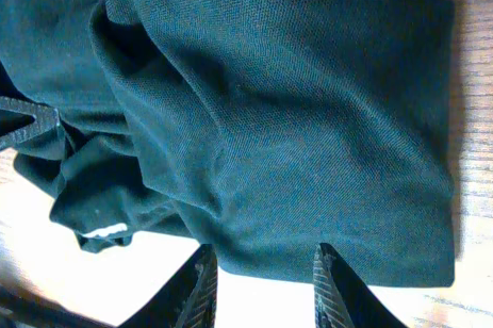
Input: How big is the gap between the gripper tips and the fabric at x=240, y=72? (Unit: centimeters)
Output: 9.0 cm
